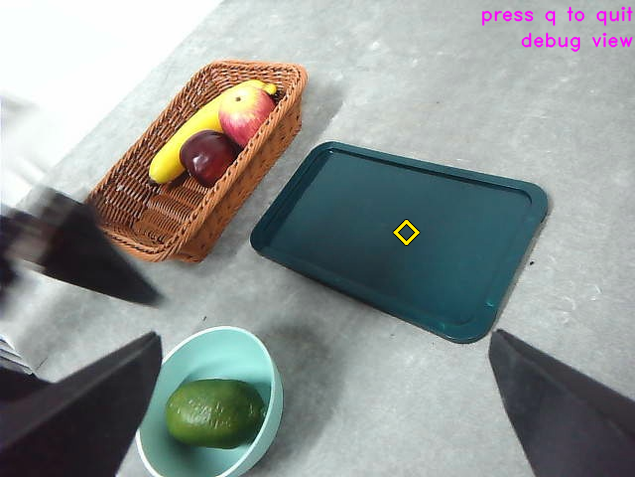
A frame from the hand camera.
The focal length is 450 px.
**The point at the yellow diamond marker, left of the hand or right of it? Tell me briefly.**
Right, no doubt.

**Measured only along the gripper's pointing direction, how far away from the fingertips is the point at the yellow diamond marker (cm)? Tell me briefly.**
29.0cm ahead.

